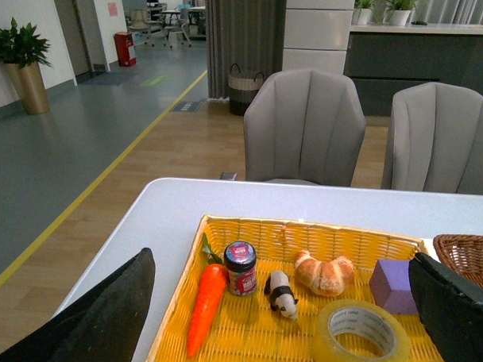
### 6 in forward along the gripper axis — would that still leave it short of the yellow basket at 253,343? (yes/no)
Yes

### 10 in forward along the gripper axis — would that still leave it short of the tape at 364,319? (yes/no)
No

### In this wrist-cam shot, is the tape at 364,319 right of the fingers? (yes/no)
Yes

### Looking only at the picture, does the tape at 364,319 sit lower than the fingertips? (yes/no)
Yes

